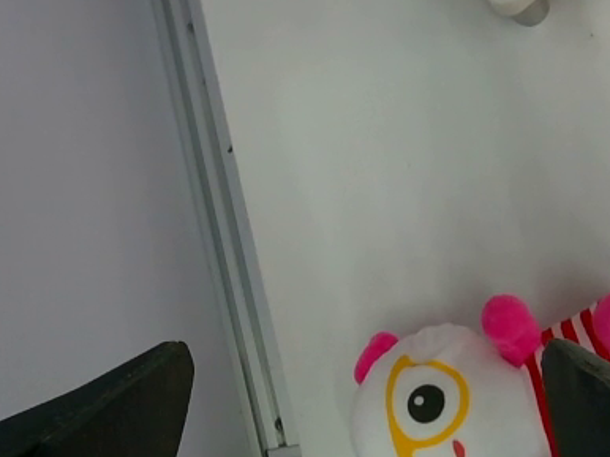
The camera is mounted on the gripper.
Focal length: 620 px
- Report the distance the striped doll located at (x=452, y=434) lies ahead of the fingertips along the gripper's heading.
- 64 millimeters
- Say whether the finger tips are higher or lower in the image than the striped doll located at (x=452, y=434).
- higher
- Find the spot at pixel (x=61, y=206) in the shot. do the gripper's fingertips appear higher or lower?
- lower
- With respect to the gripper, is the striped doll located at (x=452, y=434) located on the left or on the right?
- right
